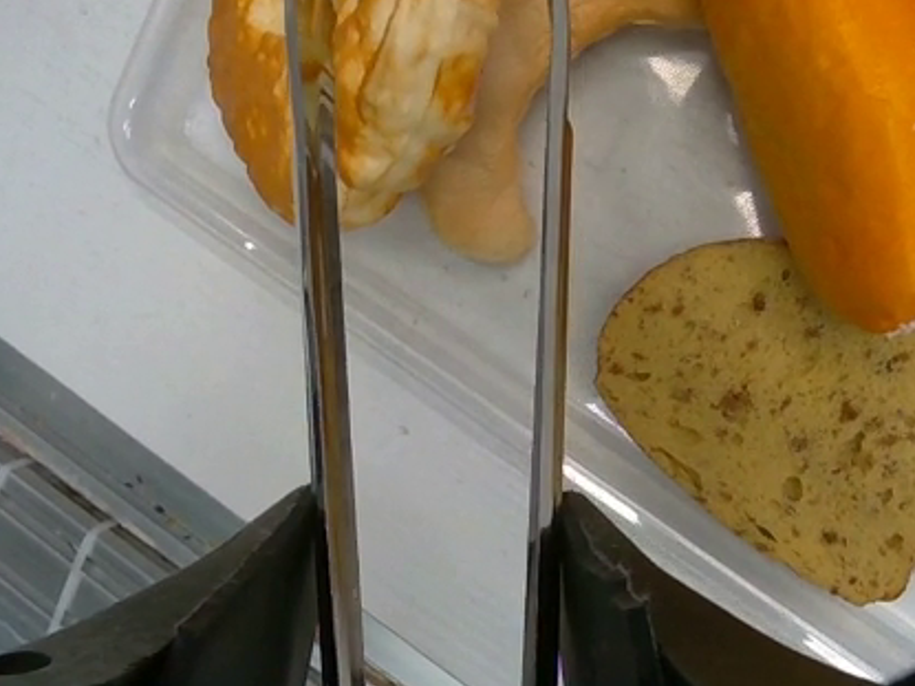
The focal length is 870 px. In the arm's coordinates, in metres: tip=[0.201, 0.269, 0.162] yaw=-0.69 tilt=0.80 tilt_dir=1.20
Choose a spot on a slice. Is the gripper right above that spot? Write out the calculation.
Slice: at (838, 442)
Spot straight below the gripper: (591, 411)
Gap right in the image ≈ 0.075 m
Gap up in the image ≈ -0.003 m
Image right, in the arm's axes = (cos(yaw), sin(yaw)) = (cos(-0.69), sin(-0.69)) = (0.771, -0.637)
Image up, in the arm's axes = (-sin(yaw), cos(yaw)) = (0.637, 0.771)
Move = gap right × image right + gap up × image up = 0.075 × (0.771, -0.637) + (-0.003) × (0.637, 0.771) = (0.056, -0.050) m
Goal = tip + move = (0.201, 0.269) + (0.056, -0.050) = (0.257, 0.219) m
Distance to move = √(0.056² + (-0.050)²) = 0.075 m
Lined up (within 0.02 m)? 0.075 ≥ 0.02, so no
